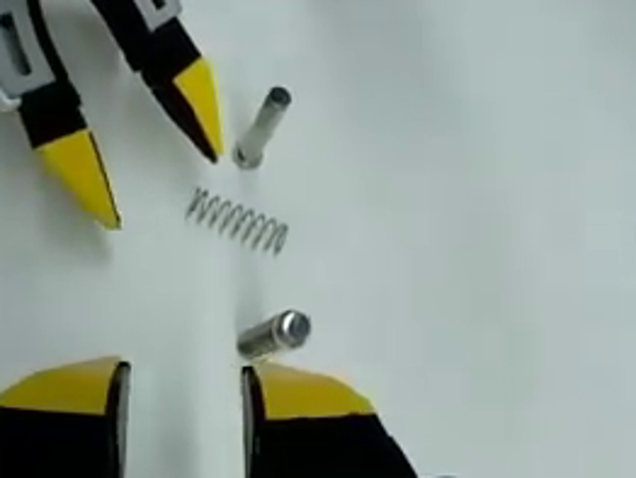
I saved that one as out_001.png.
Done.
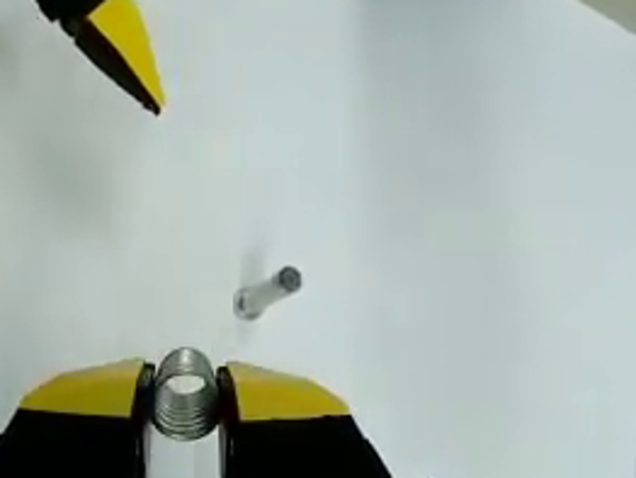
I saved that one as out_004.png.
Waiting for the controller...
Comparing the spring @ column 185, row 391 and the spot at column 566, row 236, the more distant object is the spot at column 566, row 236.
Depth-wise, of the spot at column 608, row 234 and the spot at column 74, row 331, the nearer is the spot at column 74, row 331.
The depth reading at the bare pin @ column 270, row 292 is 21.8 cm.
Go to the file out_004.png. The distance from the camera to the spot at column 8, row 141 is 23.0 cm.
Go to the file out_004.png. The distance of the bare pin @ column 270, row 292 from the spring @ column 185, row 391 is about 10.2 cm.
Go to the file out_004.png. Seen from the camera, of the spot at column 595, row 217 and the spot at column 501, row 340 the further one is the spot at column 595, row 217.
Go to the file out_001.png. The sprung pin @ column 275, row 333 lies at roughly 20.5 cm from the camera.
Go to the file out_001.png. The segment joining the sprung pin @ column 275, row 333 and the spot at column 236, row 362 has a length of 4.5 cm.
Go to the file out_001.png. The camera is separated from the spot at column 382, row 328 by 27.6 cm.
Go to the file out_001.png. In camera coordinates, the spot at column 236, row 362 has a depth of 23.9 cm.
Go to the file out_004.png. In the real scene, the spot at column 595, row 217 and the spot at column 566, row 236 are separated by 5.3 cm, point to point.
